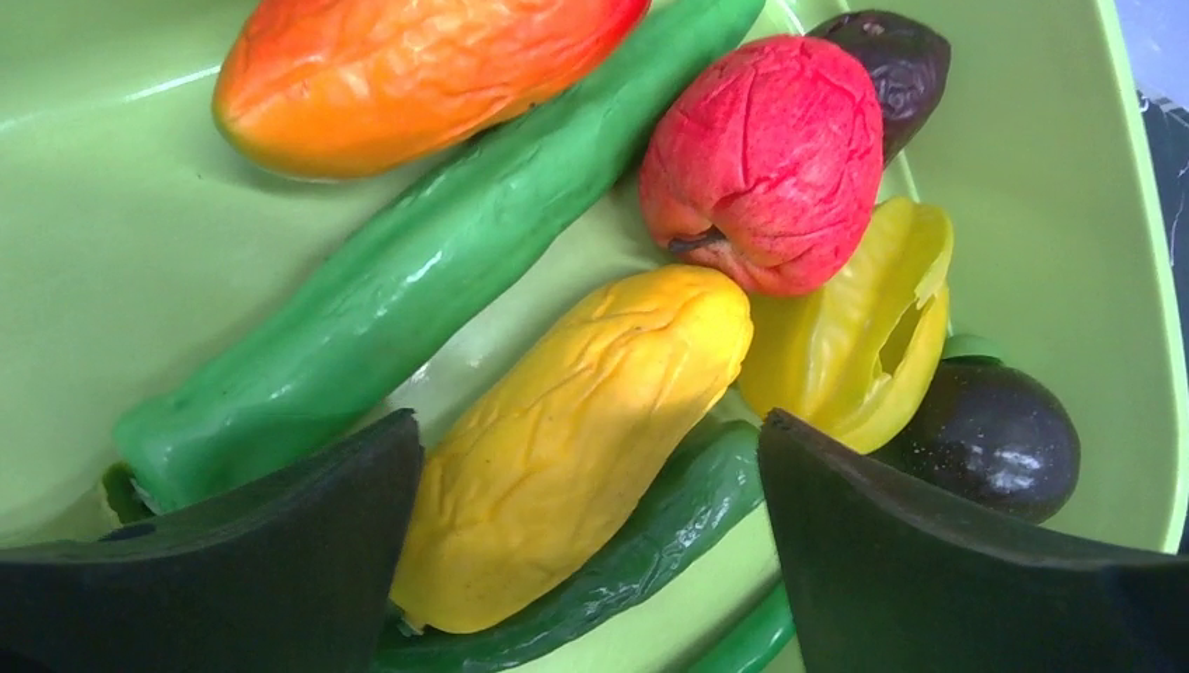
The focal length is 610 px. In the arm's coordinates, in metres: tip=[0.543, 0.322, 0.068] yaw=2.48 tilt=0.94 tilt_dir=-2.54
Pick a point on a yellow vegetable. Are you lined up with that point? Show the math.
Yellow vegetable: at (543, 466)
Spot straight below the gripper: (587, 420)
Gap right in the image ≈ -0.015 m
Gap up in the image ≈ -0.009 m
Image right, in the arm's axes = (cos(yaw), sin(yaw)) = (cos(2.48), sin(2.48)) = (-0.789, 0.614)
Image up, in the arm's axes = (-sin(yaw), cos(yaw)) = (-0.614, -0.789)
Move = gap right × image right + gap up × image up = -0.015 × (-0.789, 0.614) + (-0.009) × (-0.614, -0.789) = (0.017, -0.002) m
Goal = tip + move = (0.543, 0.322) + (0.017, -0.002) = (0.560, 0.320) m
Distance to move = √(0.017² + (-0.002)²) = 0.017 m
Lined up (within 0.02 m)? 0.017 < 0.02, so yes
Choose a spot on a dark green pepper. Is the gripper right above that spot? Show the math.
Dark green pepper: at (456, 239)
Spot straight below the gripper: (587, 420)
Gap right in the image ≈ -0.030 m
Gap up in the image ≈ 0.044 m
Image right, in the arm's axes = (cos(yaw), sin(yaw)) = (cos(2.48), sin(2.48)) = (-0.789, 0.614)
Image up, in the arm's axes = (-sin(yaw), cos(yaw)) = (-0.614, -0.789)
Move = gap right × image right + gap up × image up = -0.030 × (-0.789, 0.614) + 0.044 × (-0.614, -0.789) = (-0.003, -0.053) m
Goal = tip + move = (0.543, 0.322) + (-0.003, -0.053) = (0.540, 0.269) m
Distance to move = √((-0.003)² + (-0.053)²) = 0.053 m
Lined up (within 0.02 m)? 0.053 ≥ 0.02, so no
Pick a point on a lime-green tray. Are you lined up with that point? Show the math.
Lime-green tray: at (163, 241)
Spot straight below the gripper: (587, 420)
Gap right in the image ≈ -0.095 m
Gap up in the image ≈ 0.044 m
Image right, in the arm's axes = (cos(yaw), sin(yaw)) = (cos(2.48), sin(2.48)) = (-0.789, 0.614)
Image up, in the arm's axes = (-sin(yaw), cos(yaw)) = (-0.614, -0.789)
Move = gap right × image right + gap up × image up = -0.095 × (-0.789, 0.614) + 0.044 × (-0.614, -0.789) = (0.048, -0.093) m
Goal = tip + move = (0.543, 0.322) + (0.048, -0.093) = (0.591, 0.229) m
Distance to move = √(0.048² + (-0.093)²) = 0.105 m
Lined up (within 0.02 m)? 0.105 ≥ 0.02, so no
